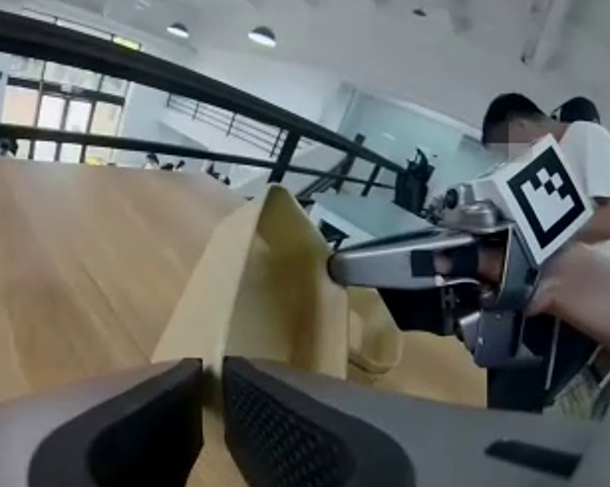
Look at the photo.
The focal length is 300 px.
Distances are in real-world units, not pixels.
how far apart the point at (x=205, y=203) and the point at (x=320, y=275)
~45.9 cm
Between the point at (x=430, y=148) and the point at (x=436, y=283), how far is it?
~693.1 cm
delta depth the point at (x=275, y=2) vs the point at (x=320, y=275)?
~510.6 cm
For this image, is the camera closer to the point at (x=205, y=203) or not, when compared with the point at (x=430, y=148)?
yes
Estimate how far from the lens the point at (x=14, y=217) is.
~26.6 cm
If I drew a straight line from the point at (x=14, y=217) to the point at (x=275, y=2), how long would it be?
~717.9 cm
Tell me the distance from the viewpoint to the point at (x=436, y=283).
~22.0 cm
